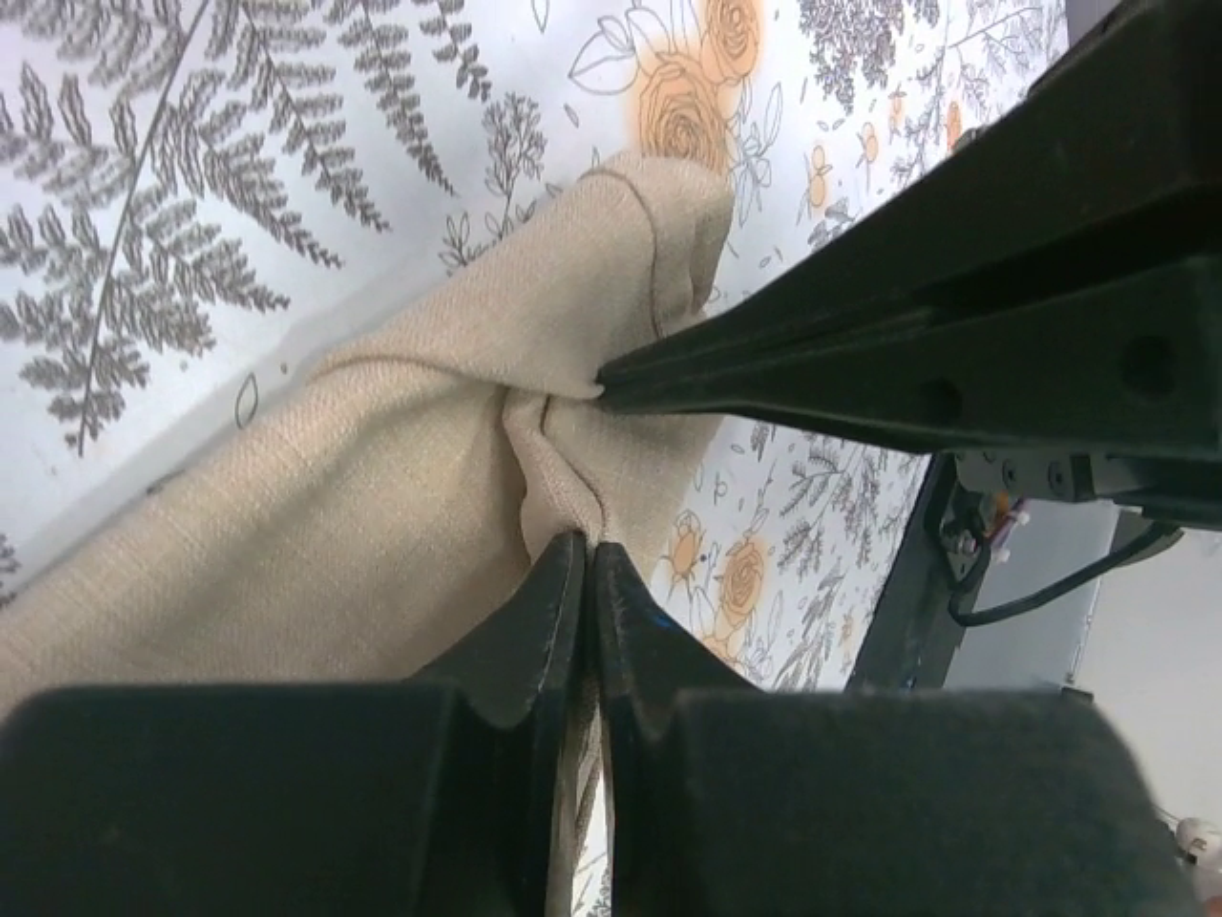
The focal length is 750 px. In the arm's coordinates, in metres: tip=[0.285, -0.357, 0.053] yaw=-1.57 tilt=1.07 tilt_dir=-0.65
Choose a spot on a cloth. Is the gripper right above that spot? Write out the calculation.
Cloth: pixel (379, 511)
Spot straight below the gripper: (502, 537)
Error right in the picture ≈ -0.032 m
Error up in the picture ≈ 0.010 m
Picture right, in the arm's axes = (cos(yaw), sin(yaw)) = (cos(-1.57), sin(-1.57)) = (0.001, -1.000)
Picture up, in the arm's axes = (-sin(yaw), cos(yaw)) = (1.000, 0.001)
Move = error right × picture right + error up × picture up = -0.032 × (0.001, -1.000) + 0.010 × (1.000, 0.001) = (0.010, 0.032) m
Target = tip + move = (0.285, -0.357) + (0.010, 0.032) = (0.295, -0.325) m
Distance to move = √(0.010² + 0.032²) = 0.034 m
Lined up (within 0.02 m)? 0.034 ≥ 0.02, so no
